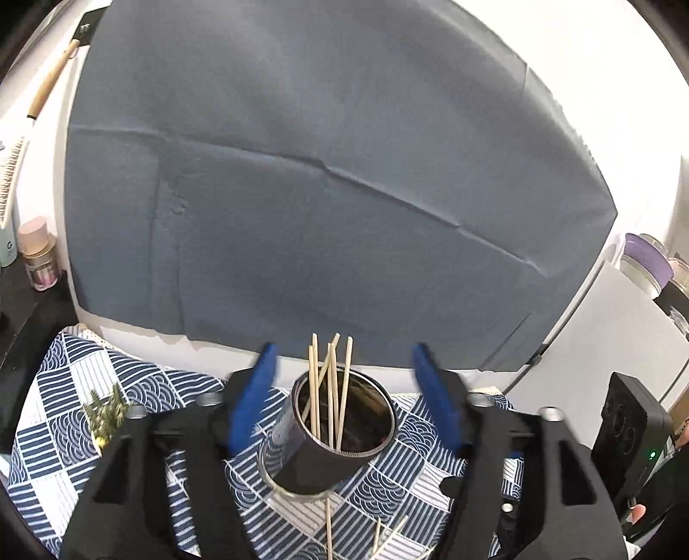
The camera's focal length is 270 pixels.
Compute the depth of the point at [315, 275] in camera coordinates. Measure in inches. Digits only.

14.0

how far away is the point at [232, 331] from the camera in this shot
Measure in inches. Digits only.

15.2

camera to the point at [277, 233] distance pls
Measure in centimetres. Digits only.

31.2

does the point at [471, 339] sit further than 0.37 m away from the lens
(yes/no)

yes

